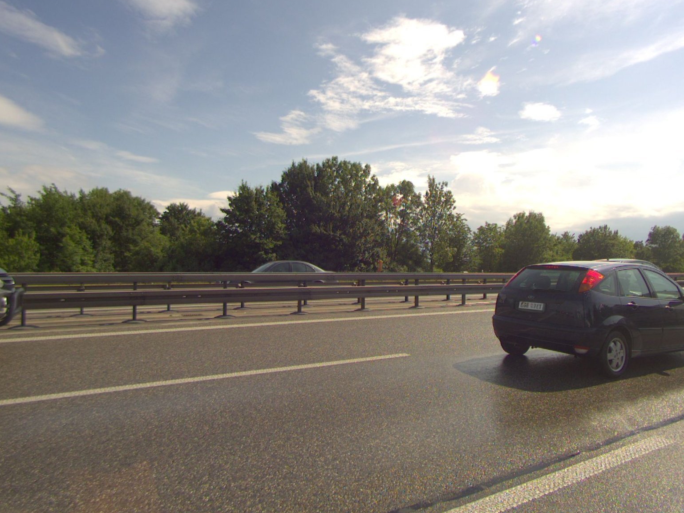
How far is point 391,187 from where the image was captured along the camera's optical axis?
47423mm

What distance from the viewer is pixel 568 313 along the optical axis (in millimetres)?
5366

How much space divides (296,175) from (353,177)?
19.5 feet

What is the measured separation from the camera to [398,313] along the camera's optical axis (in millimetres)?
10858

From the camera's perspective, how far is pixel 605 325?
226 inches

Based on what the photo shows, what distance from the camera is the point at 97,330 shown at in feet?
26.1

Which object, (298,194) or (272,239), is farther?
(298,194)

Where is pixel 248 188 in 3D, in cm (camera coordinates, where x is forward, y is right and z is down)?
(3678, -780, -547)

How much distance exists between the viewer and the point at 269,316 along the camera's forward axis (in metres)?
10.1

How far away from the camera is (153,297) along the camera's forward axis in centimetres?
961

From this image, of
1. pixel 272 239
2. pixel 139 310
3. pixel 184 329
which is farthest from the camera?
pixel 272 239

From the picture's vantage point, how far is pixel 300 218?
42.4 metres

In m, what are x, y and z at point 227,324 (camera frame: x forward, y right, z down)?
(9.08, -2.38, 1.34)

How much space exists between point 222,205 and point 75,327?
30.9 metres

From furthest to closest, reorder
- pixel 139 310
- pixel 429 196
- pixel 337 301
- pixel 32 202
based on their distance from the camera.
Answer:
1. pixel 32 202
2. pixel 429 196
3. pixel 337 301
4. pixel 139 310

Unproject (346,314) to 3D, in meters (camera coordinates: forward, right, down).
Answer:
(10.67, 0.11, 1.36)

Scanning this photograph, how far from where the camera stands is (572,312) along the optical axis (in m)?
5.11

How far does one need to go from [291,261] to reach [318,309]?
88.0 feet

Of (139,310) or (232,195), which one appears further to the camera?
(232,195)

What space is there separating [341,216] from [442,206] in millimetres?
15063

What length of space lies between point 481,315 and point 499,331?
1.07ft

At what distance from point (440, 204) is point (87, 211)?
38509 millimetres

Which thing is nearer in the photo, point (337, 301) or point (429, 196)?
point (337, 301)
